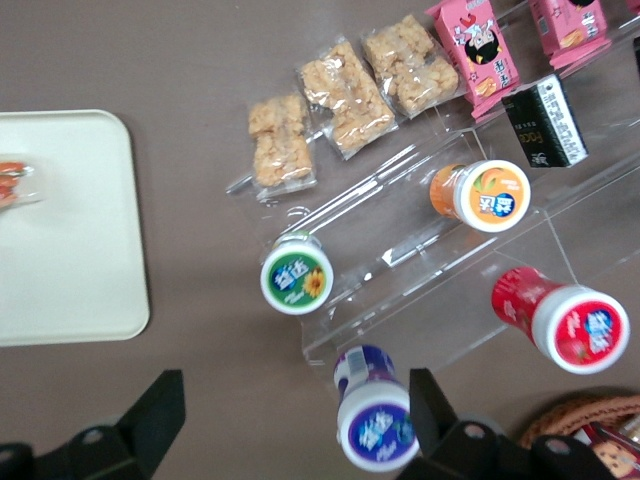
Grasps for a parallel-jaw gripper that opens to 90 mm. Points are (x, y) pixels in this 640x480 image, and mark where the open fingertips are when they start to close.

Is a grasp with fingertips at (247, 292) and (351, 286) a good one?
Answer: Yes

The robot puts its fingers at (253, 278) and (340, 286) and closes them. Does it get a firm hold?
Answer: Yes

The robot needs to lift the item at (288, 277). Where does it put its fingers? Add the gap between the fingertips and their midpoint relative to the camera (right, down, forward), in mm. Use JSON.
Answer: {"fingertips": [[252, 264], [343, 277]], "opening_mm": 76, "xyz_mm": [-22, 25, 322]}

